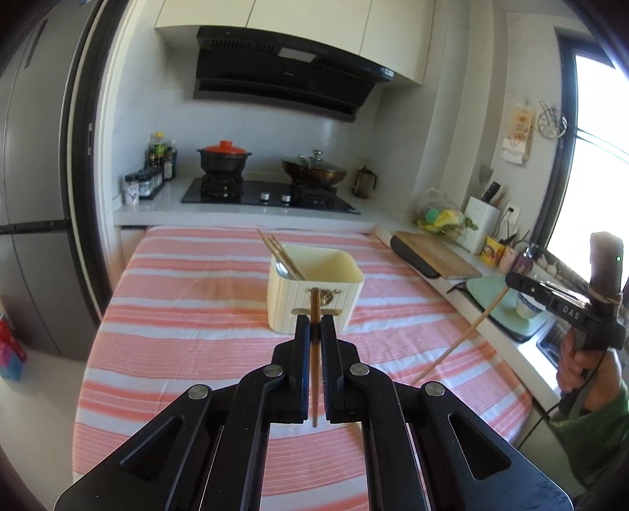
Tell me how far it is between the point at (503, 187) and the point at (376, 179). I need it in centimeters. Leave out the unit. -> 74.3
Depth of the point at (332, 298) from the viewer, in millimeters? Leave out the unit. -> 419
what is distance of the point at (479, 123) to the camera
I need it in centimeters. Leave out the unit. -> 82.1
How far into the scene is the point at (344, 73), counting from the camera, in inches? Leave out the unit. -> 36.9
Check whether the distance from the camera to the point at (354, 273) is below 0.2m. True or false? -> false
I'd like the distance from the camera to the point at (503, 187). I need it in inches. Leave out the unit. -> 35.2
